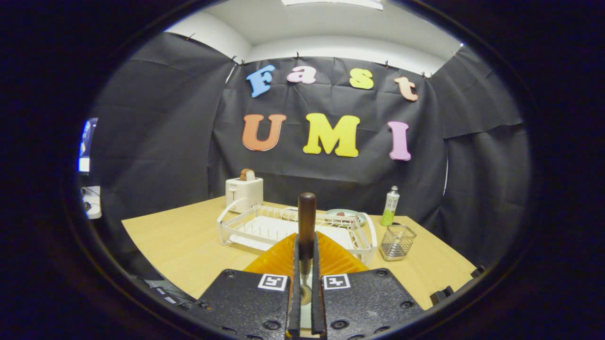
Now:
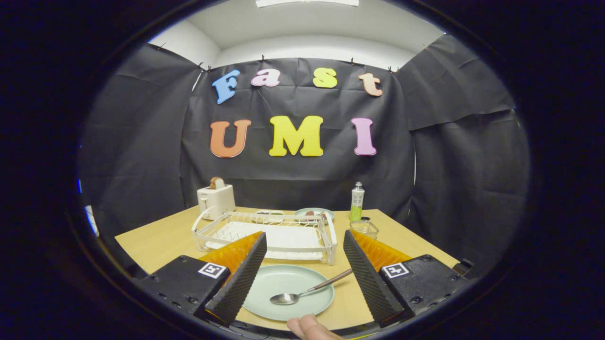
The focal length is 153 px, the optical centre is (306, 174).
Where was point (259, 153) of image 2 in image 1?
[293, 149]
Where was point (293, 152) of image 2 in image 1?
[327, 151]
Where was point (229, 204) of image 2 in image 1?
[257, 197]
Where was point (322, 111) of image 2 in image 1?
[359, 112]
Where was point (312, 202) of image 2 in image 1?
[343, 203]
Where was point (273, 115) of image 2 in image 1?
[309, 112]
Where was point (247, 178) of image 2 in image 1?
[278, 174]
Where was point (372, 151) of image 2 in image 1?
[407, 156]
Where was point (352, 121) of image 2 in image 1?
[389, 124]
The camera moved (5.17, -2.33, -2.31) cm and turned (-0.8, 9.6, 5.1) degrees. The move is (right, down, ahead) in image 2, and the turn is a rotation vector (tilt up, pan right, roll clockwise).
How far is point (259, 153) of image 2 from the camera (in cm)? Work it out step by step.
Same point in image 1: (293, 149)
Lens distortion: small
With the camera's turn undone = (293, 149) rotated by (0.8, -9.6, -5.1) degrees = (264, 148)
Disparity in x = 264 - 259 = 5 px, too small to triangulate
Estimated depth: about 95.3 cm
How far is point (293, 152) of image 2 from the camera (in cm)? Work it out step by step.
Same point in image 1: (327, 151)
Lens distortion: small
With the camera's turn undone = (327, 151) rotated by (0.8, -9.6, -5.1) degrees = (299, 148)
Disparity in x = 299 - 293 = 6 px, too small to triangulate
Estimated depth: about 96.3 cm
